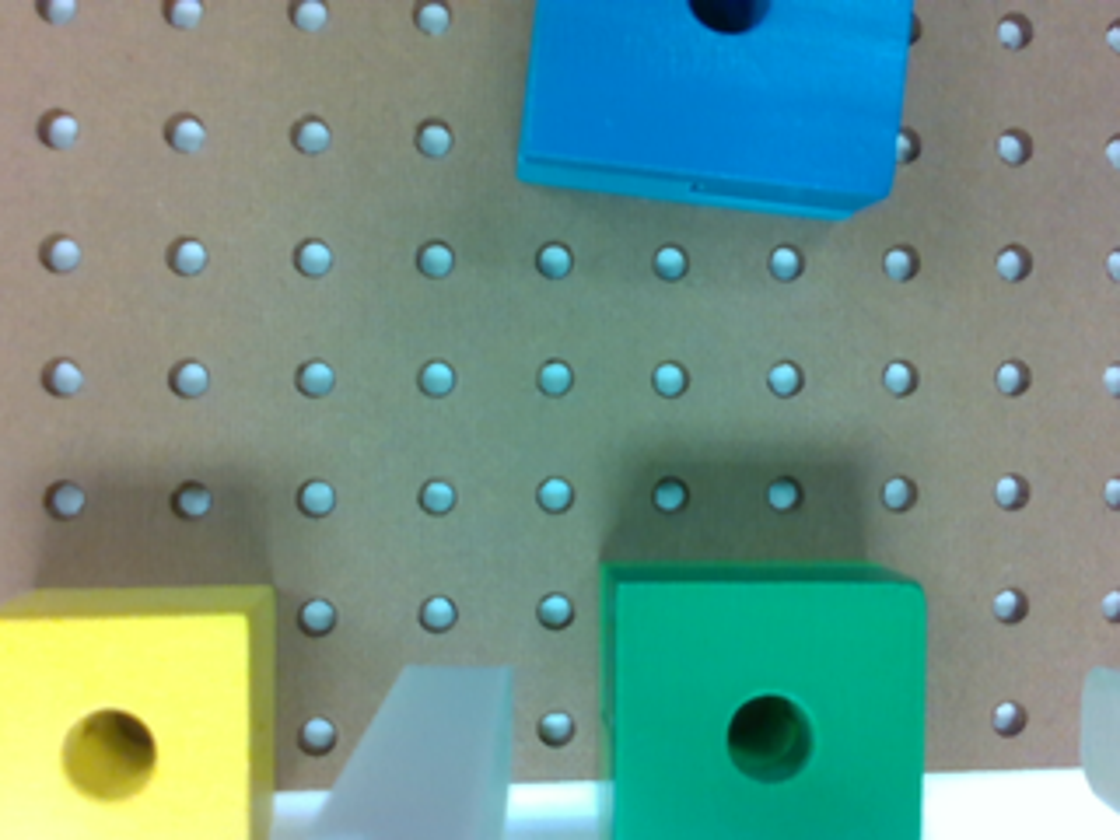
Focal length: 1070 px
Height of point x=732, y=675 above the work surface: 0.031 m.
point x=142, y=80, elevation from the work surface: 0.000 m.
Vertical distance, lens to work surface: 0.231 m.
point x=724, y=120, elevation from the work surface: 0.030 m.
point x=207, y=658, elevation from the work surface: 0.030 m.
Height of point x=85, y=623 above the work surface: 0.031 m.
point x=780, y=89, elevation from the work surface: 0.030 m.
